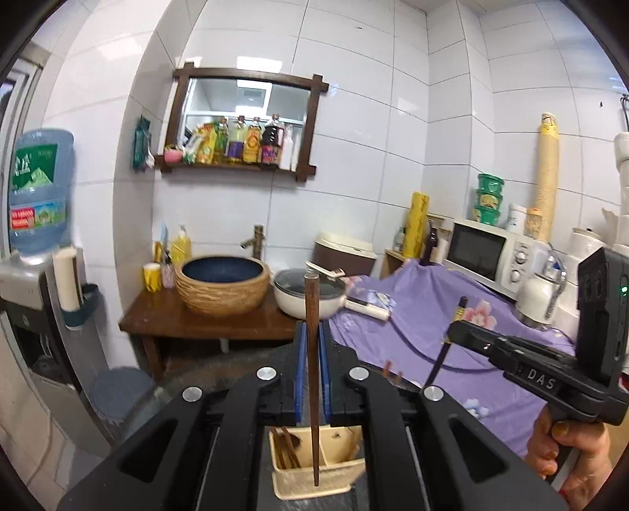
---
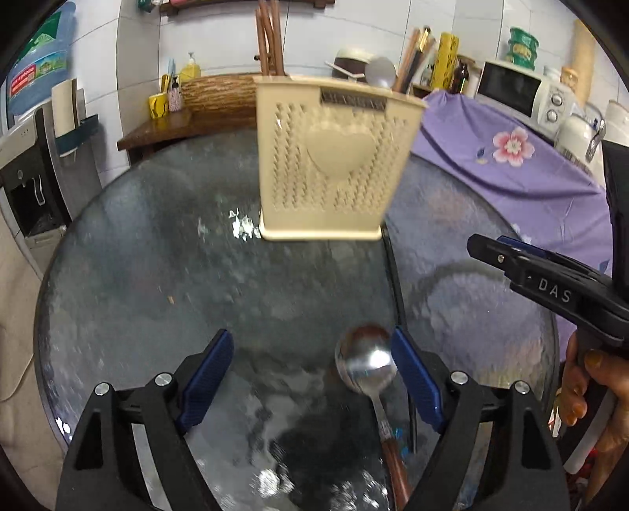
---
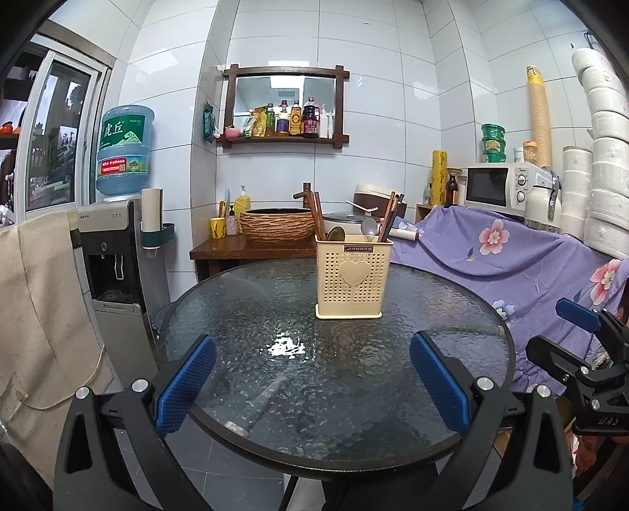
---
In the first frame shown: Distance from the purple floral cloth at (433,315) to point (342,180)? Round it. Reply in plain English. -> The real-world distance between point (342,180) and the purple floral cloth at (433,315) is approximately 80 cm.
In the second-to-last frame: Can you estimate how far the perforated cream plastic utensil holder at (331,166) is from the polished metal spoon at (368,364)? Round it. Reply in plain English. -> The real-world distance between the polished metal spoon at (368,364) and the perforated cream plastic utensil holder at (331,166) is approximately 16 cm.
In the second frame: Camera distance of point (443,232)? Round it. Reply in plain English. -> The range from the camera to point (443,232) is 30 cm.
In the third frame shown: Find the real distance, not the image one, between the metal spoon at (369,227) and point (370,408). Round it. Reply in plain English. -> The vector from the metal spoon at (369,227) to point (370,408) has a length of 34 cm.
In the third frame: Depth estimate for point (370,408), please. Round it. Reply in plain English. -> As far as I can tell, point (370,408) is 26 cm from the camera.
